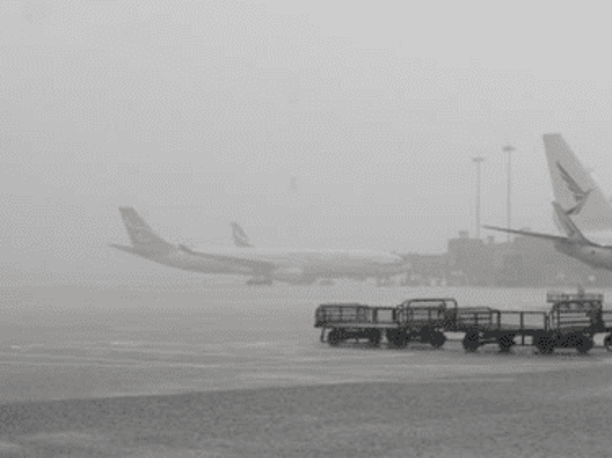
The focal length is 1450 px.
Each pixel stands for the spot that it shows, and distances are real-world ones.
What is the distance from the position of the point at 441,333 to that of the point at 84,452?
68.8 ft

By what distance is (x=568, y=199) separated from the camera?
77889 mm

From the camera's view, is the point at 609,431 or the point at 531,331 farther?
the point at 531,331

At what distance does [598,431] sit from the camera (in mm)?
15979

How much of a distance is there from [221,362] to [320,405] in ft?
31.8

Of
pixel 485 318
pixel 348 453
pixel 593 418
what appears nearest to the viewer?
pixel 348 453

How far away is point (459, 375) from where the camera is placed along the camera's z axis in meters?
24.9

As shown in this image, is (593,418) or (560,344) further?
(560,344)

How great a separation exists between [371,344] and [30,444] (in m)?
20.7

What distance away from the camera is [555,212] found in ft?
252

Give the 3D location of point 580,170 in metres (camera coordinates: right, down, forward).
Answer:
(14.73, -3.16, 77.56)

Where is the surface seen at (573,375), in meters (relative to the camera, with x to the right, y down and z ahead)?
(4.54, 2.49, 24.51)

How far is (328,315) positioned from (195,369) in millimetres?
11070

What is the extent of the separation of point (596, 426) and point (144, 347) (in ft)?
62.8

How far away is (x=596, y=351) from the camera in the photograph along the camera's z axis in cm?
3283

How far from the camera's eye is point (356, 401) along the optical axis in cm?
1975

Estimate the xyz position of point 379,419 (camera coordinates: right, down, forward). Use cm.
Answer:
(88, 229, 1740)

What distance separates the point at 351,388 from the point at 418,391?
43.3 inches

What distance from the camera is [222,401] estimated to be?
65.3 ft

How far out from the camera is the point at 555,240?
7187 centimetres

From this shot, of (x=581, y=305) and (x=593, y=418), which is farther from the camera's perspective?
(x=581, y=305)

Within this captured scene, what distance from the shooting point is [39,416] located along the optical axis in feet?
59.1

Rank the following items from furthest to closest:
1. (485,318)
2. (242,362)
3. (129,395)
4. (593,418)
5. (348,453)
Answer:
(485,318) > (242,362) > (129,395) > (593,418) > (348,453)
